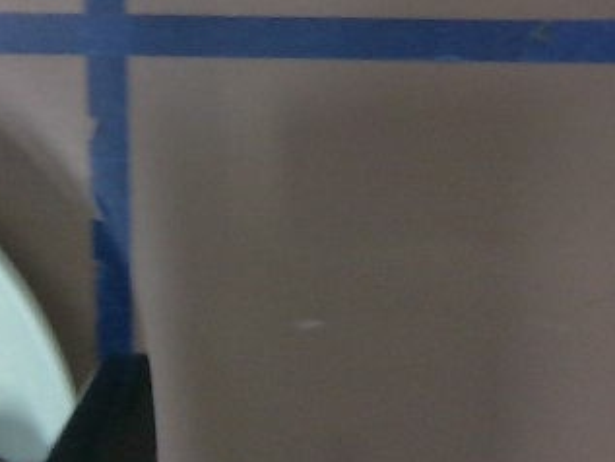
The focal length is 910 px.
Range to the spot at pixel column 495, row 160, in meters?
Looks like 0.213 meters.

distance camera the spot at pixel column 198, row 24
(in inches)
It's about 8.2 inches away.

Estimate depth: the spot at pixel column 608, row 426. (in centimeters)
About 23.5 centimeters from the camera.

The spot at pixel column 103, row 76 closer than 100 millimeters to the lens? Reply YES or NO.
NO

